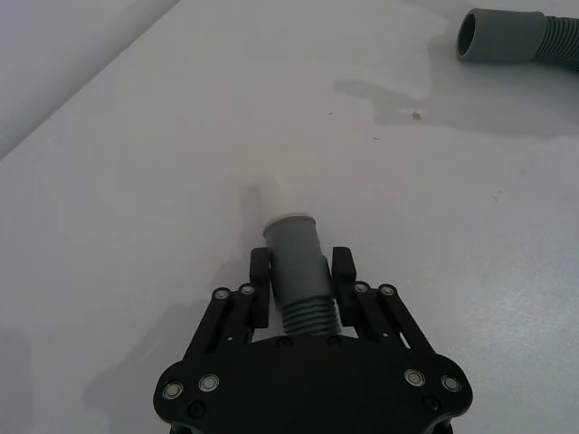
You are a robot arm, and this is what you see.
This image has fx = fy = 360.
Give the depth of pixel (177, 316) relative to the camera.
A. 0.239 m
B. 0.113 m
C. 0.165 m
C
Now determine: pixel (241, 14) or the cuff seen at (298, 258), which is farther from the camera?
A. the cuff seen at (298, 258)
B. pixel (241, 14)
B
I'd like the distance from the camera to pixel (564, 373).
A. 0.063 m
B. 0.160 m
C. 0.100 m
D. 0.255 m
B
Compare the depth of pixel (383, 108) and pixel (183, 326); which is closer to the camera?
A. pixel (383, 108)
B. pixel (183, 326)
B
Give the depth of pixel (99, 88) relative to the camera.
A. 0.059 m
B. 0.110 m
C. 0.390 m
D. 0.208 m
D
